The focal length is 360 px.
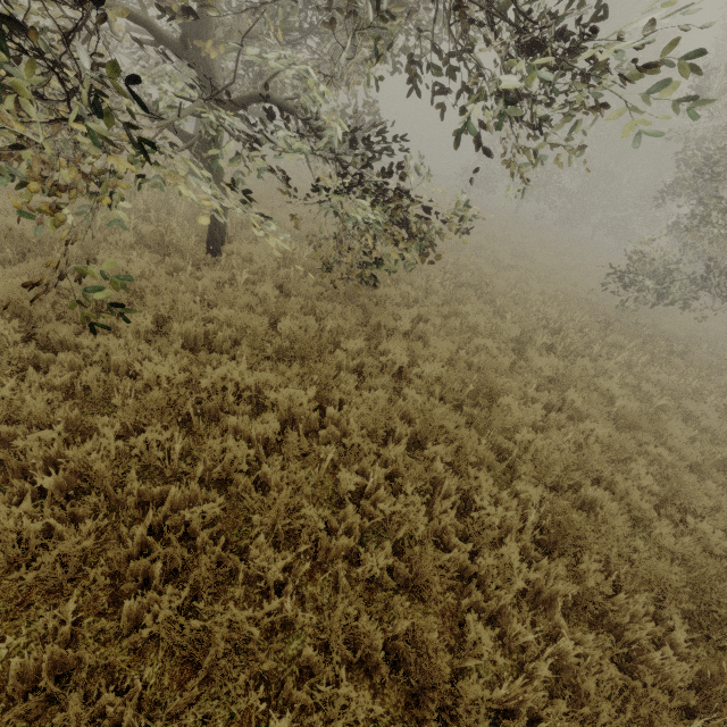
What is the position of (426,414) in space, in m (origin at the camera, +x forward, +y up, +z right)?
(5.24, -0.73, 0.91)

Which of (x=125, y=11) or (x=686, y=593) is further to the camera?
(x=686, y=593)

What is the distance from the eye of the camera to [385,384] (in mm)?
6180

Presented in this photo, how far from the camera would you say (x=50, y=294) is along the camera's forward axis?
5.60 meters

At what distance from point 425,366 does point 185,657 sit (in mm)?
5021

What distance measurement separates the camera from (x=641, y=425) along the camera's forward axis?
687 cm

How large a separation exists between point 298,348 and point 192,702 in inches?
178

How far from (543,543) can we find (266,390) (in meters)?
4.17

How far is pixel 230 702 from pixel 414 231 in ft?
22.6

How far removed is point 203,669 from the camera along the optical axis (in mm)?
2529

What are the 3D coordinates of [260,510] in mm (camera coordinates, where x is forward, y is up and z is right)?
(3699, -1497, -1046)

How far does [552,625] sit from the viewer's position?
12.2ft

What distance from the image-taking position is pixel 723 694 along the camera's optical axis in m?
3.29

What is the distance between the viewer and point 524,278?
14430 millimetres

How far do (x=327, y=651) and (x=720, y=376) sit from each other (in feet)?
44.5

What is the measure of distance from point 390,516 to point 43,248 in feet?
25.1

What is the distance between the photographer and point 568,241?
100ft

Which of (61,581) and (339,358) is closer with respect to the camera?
(61,581)

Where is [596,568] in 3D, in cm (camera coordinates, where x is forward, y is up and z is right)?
(396, -224, 254)

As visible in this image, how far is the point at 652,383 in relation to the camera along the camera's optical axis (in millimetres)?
9398

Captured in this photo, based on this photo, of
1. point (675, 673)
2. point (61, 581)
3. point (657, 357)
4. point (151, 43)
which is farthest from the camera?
point (657, 357)

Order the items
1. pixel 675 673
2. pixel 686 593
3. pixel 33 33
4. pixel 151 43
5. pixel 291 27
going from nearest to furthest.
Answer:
pixel 33 33, pixel 675 673, pixel 686 593, pixel 151 43, pixel 291 27

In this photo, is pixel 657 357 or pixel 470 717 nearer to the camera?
pixel 470 717
